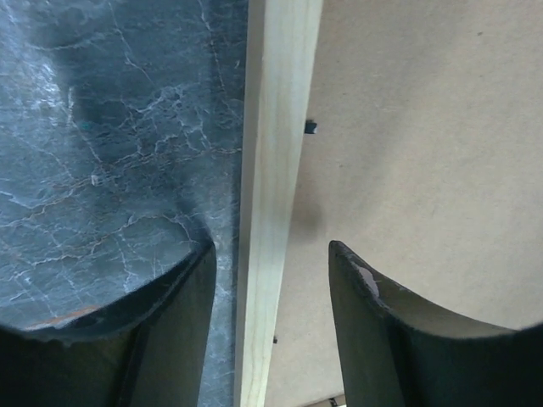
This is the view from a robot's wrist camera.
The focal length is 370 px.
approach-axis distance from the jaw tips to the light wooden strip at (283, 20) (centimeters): 1.7
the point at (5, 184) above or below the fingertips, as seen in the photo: above
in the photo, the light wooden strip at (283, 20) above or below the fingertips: above
